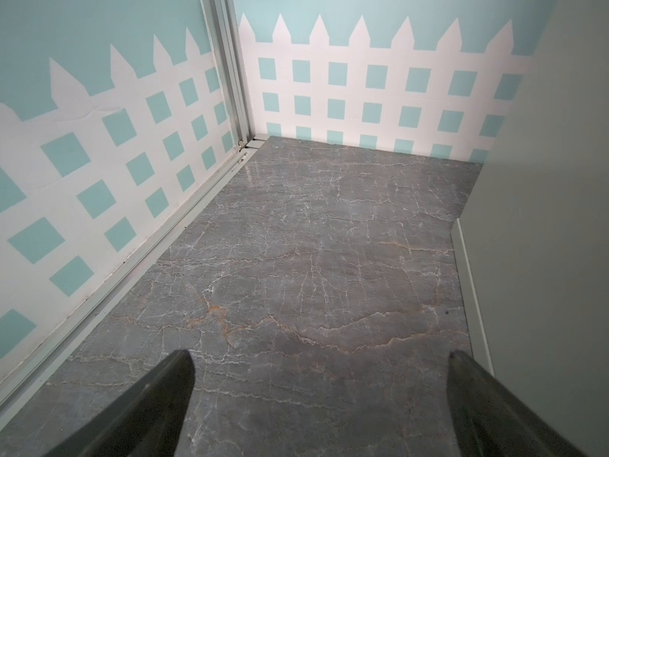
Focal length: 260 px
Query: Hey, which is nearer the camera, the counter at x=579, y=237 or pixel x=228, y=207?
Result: The counter at x=579, y=237.
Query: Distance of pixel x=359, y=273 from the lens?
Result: 9.5 in.
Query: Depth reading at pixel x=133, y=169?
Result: 12.6 in.
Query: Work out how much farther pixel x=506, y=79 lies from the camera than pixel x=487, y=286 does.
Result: 5.5 in.
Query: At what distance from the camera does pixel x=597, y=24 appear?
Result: 4.5 in.
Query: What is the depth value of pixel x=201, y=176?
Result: 17.0 in.
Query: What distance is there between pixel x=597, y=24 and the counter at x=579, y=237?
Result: 3.9 in.
